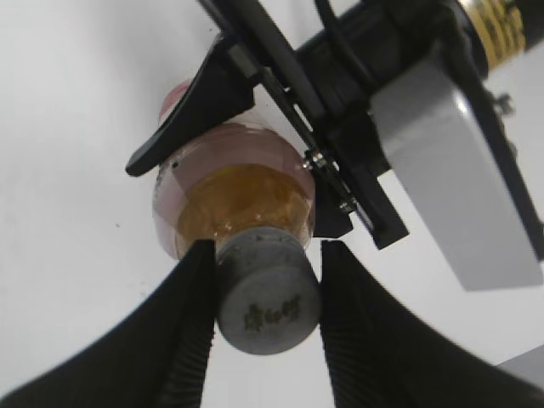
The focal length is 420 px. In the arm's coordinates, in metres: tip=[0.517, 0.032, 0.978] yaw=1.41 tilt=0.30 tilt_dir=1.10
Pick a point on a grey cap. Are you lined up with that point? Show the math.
Grey cap: pixel (268, 297)
Spot straight below the gripper: (270, 275)
Error right in the image ≈ -0.005 m
Error up in the image ≈ 0.006 m, after correcting for the viewing angle (in raw pixels, the point is below the landing spot)
Image right, in the arm's axes = (cos(yaw), sin(yaw)) = (cos(1.41), sin(1.41)) = (0.160, 0.987)
Image up, in the arm's axes = (-sin(yaw), cos(yaw)) = (-0.987, 0.160)
Move = error right * image right + error up * image up = -0.005 * (0.160, 0.987) + 0.006 * (-0.987, 0.160) = (-0.007, -0.004) m
New position = tip + move = (0.517, 0.032) + (-0.007, -0.004) = (0.510, 0.028) m
Distance to move = sqrt((-0.007)^2 + (-0.004)^2) = 0.008 m
Lined up (within 0.02 m)? 0.008 < 0.02, so yes
